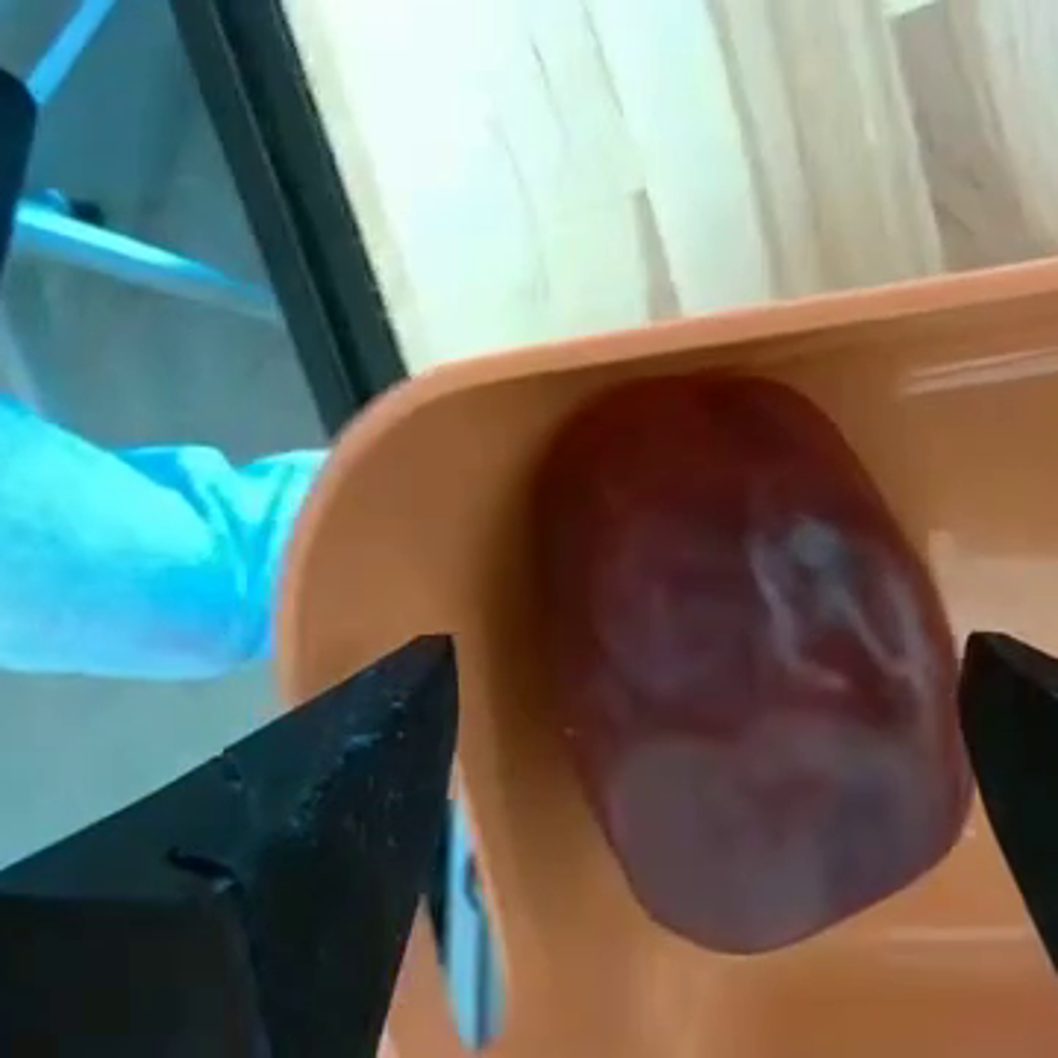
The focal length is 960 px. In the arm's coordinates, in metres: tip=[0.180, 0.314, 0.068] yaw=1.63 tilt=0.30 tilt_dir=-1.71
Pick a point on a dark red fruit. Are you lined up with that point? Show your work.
Dark red fruit: at (753, 692)
Spot straight below the gripper: (735, 656)
Error right in the image ≈ 0.003 m
Error up in the image ≈ -0.004 m
Image right, in the arm's axes = (cos(yaw), sin(yaw)) = (cos(1.63), sin(1.63)) = (-0.059, 0.998)
Image up, in the arm's axes = (-sin(yaw), cos(yaw)) = (-0.998, -0.059)
Move = error right · image right + error up · image up = 0.003 · (-0.059, 0.998) + (-0.004) · (-0.998, -0.059) = (0.004, 0.003) m
New position = tip + move = (0.180, 0.314) + (0.004, 0.003) = (0.184, 0.317) m
Distance to move = √(0.004² + 0.003²) = 0.005 m
Lined up (within 0.02 m)? 0.005 < 0.02, so yes
